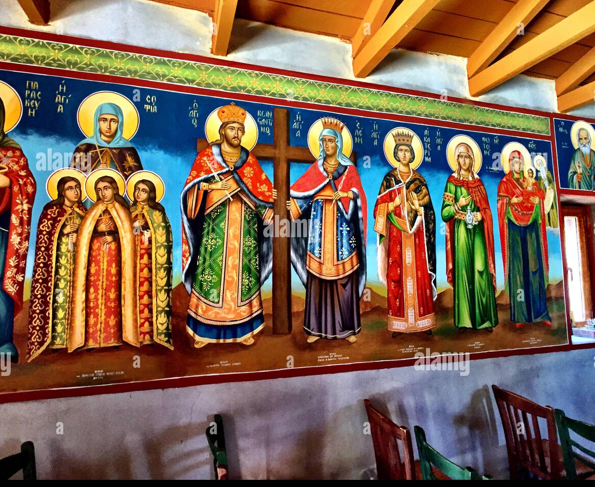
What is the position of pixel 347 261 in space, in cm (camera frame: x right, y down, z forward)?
(40, 14, 286)

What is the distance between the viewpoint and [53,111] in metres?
2.34

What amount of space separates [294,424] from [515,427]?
1589 millimetres

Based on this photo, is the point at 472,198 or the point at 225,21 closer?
the point at 225,21

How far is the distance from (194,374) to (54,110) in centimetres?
195

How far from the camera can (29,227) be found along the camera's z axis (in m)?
2.22

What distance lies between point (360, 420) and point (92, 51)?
3.24m

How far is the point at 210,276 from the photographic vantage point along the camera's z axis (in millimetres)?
2517

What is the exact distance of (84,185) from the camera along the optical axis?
2.34m

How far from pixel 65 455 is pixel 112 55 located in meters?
2.60

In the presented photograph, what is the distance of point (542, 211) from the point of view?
3.59 meters

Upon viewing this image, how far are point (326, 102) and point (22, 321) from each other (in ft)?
8.63

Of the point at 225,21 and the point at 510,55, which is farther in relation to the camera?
the point at 510,55

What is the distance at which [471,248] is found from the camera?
3270 millimetres

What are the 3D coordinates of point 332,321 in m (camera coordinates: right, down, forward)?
(0.26, 0.60, 2.76)

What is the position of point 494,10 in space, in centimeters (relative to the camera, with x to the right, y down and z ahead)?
(158, -187, 299)

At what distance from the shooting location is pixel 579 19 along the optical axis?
2767 millimetres

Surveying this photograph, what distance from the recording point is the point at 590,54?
357 centimetres

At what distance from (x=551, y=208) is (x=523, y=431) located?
6.92 ft

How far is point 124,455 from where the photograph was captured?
222 centimetres
